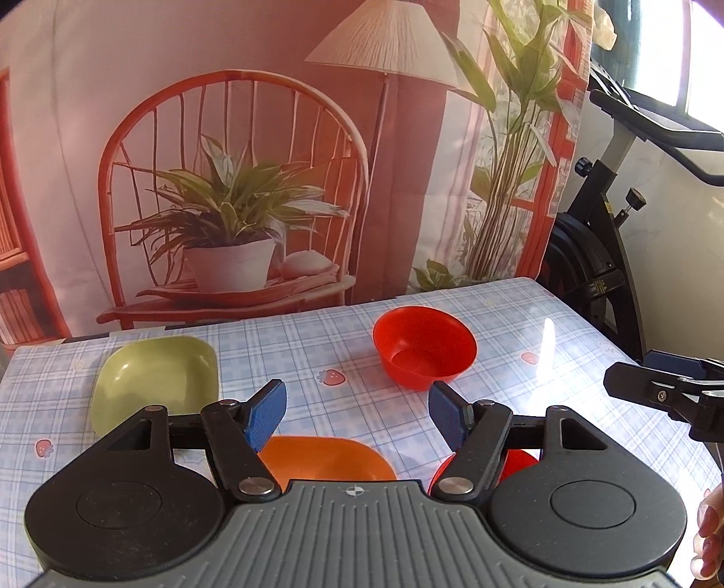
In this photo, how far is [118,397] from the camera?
0.974 feet

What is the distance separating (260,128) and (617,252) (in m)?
0.816

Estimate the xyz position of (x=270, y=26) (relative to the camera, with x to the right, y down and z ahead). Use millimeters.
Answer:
(-107, -352, 307)

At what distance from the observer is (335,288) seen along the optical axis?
615 millimetres

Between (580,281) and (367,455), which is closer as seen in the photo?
(367,455)

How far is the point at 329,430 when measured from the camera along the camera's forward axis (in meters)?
0.320

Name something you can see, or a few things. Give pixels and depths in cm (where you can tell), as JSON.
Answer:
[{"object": "printed backdrop", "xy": [272, 158], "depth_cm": 42.6}, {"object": "exercise bike", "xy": [602, 253], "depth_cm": 67.9}, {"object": "checked tablecloth", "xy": [521, 407]}, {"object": "green plate", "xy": [154, 380], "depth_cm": 33.0}, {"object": "orange plate", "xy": [324, 459], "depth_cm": 27.6}, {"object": "red bowl", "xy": [426, 346], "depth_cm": 41.0}]

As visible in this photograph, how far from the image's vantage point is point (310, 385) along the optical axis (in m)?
0.365

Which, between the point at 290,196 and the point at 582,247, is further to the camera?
the point at 582,247

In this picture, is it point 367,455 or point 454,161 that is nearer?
point 367,455

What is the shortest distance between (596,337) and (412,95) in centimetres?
50.0

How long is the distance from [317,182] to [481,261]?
1.342 ft

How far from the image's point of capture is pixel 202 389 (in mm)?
332

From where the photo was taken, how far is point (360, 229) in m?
0.562

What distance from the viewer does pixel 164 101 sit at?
1.046 ft

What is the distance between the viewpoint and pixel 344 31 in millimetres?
341

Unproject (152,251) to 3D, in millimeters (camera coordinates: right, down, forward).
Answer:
(-301, -81, 434)

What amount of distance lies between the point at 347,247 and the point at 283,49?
34.1 centimetres
